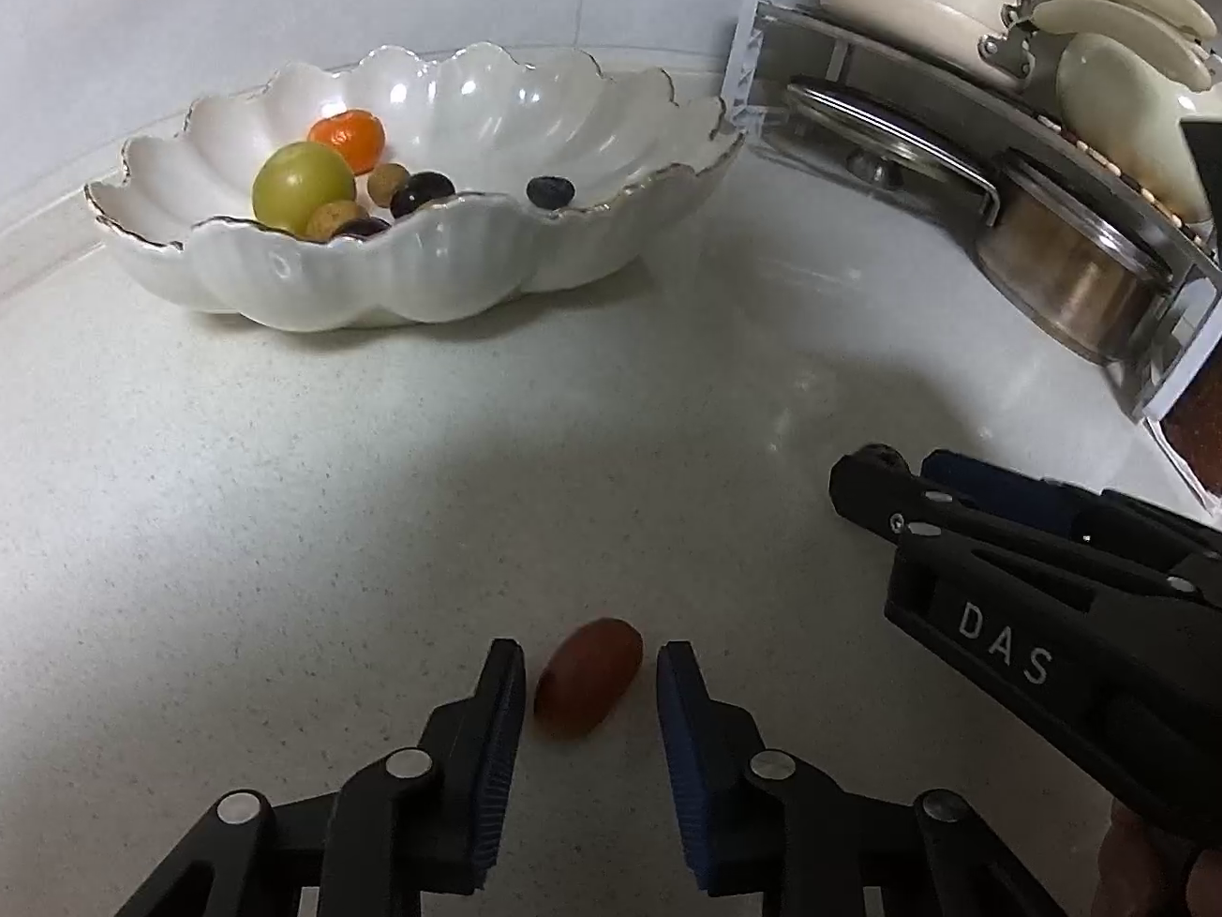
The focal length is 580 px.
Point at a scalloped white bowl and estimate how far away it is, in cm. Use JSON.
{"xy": [479, 116], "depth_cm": 28.8}
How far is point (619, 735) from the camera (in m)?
0.124
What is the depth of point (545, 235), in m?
0.145
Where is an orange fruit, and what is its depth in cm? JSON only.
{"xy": [353, 133], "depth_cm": 24.5}
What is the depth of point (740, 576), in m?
0.152
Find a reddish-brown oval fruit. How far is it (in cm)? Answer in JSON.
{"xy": [598, 658], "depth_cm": 12.1}
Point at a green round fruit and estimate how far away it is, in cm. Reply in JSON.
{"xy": [302, 175], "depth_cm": 18.8}
